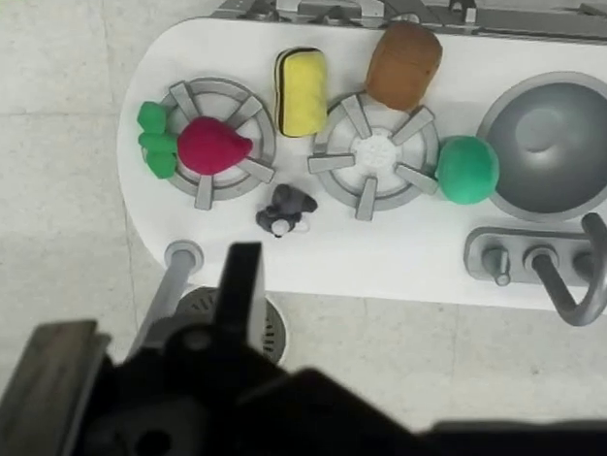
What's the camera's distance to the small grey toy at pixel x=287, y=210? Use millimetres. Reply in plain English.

Seen from the camera, the small grey toy at pixel x=287, y=210 lies at a depth of 740mm.

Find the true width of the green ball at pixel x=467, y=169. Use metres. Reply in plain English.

The span of the green ball at pixel x=467, y=169 from edge to edge is 0.060m.

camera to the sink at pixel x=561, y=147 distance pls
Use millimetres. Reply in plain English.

The sink at pixel x=561, y=147 lies at roughly 743mm from the camera.

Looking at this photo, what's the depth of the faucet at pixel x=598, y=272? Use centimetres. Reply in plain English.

Looking through the camera, the faucet at pixel x=598, y=272 is about 59.7cm away.

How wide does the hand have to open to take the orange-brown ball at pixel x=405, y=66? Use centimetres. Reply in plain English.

A grasp on the orange-brown ball at pixel x=405, y=66 requires a jaw opening of about 5.9cm.

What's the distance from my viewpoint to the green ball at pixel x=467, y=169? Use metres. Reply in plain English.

Measured from the camera, the green ball at pixel x=467, y=169 is 0.681m away.

